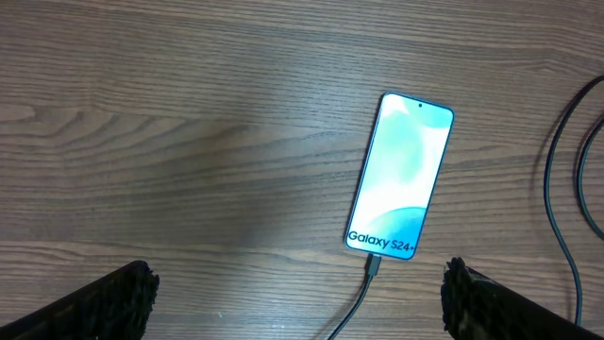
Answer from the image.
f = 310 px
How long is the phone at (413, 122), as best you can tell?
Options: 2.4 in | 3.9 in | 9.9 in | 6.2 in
6.2 in
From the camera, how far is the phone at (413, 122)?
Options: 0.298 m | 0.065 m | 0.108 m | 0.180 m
0.298 m
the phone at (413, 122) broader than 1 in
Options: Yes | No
Yes
